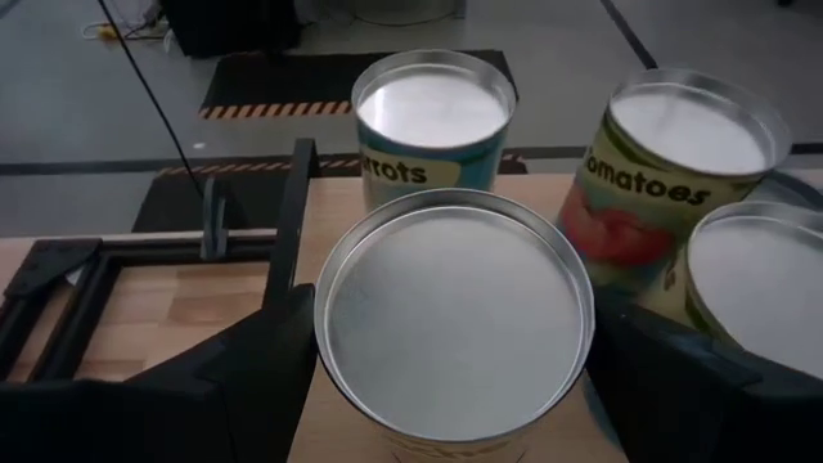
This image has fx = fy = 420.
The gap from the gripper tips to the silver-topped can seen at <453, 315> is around 8 millimeters.
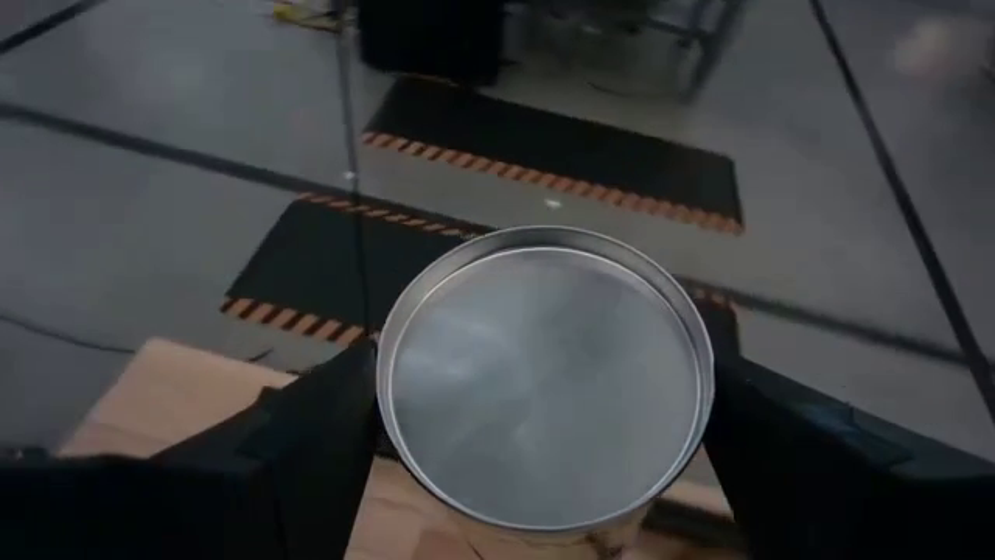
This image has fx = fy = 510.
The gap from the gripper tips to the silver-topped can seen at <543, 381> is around 9 millimeters.
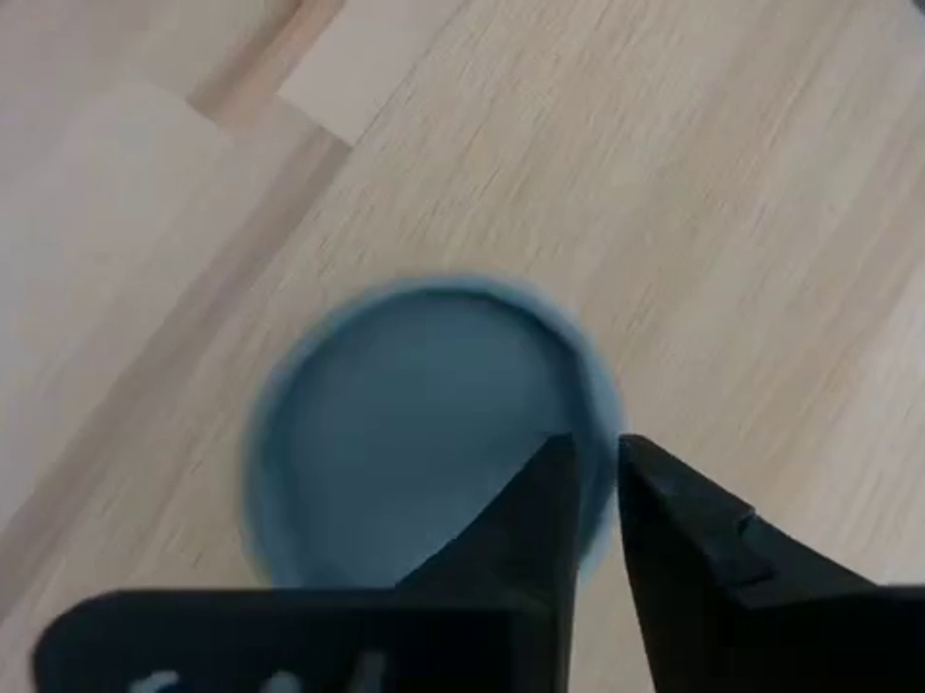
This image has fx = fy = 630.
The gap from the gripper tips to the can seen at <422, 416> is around 38 millimeters.
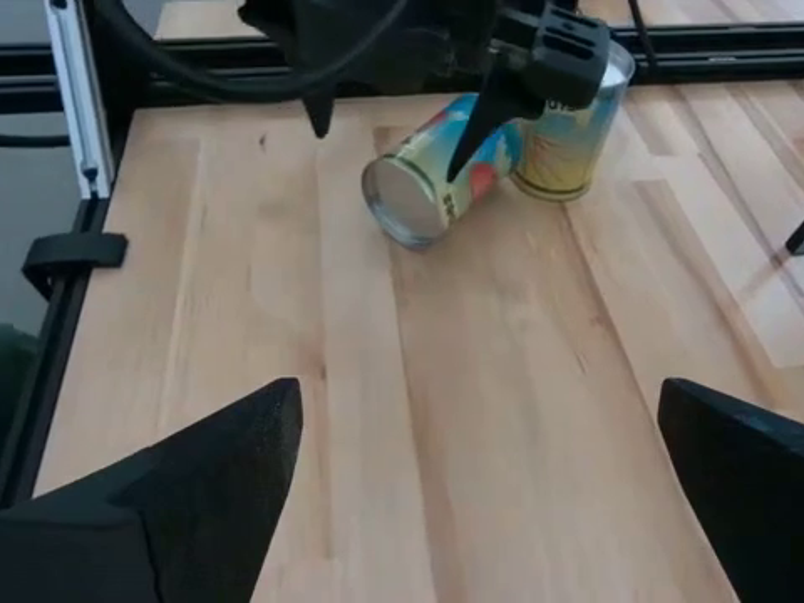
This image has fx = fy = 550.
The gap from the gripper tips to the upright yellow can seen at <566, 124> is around 301 millimeters.
